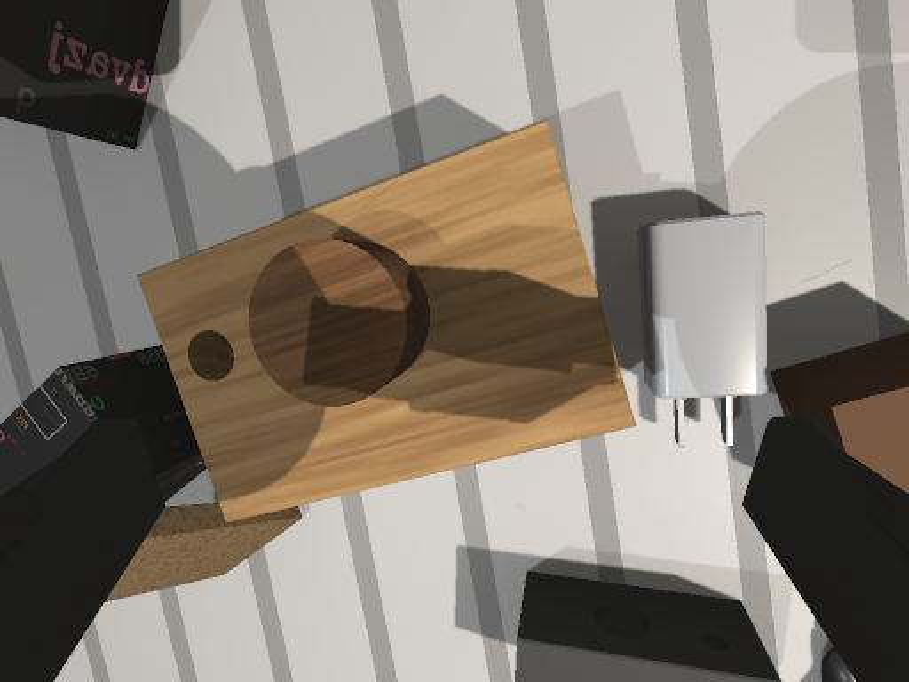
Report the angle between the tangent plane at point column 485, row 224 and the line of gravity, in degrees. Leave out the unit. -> 90
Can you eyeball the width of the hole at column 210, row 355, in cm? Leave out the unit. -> 1.4
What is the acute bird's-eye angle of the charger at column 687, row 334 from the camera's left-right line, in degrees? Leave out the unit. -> 85
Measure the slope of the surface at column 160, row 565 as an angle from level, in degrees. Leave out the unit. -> 66
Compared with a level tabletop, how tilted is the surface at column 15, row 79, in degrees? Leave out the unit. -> 90
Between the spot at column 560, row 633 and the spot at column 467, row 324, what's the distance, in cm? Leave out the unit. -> 9.6
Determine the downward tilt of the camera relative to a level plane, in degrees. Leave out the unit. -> 75
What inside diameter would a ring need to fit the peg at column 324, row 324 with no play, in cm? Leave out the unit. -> 3.5
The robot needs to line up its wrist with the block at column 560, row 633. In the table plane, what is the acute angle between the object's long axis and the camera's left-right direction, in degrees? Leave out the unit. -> 2
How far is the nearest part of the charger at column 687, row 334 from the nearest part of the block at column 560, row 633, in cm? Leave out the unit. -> 5.3
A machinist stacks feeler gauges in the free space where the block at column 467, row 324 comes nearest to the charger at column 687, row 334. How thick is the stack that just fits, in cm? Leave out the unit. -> 0.7
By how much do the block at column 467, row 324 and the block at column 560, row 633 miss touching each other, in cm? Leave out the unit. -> 5.7
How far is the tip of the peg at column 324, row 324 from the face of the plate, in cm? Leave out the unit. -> 1.9
